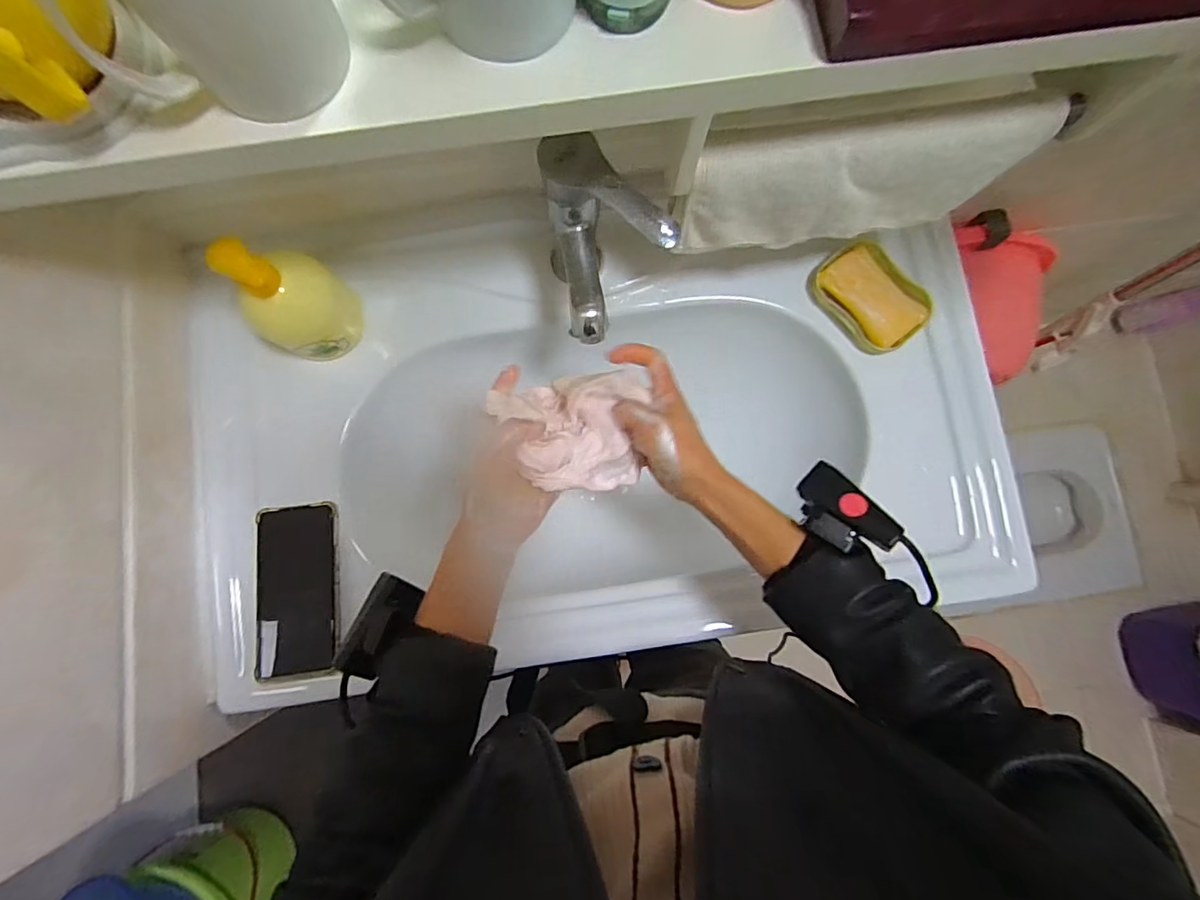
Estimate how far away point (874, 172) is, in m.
0.385
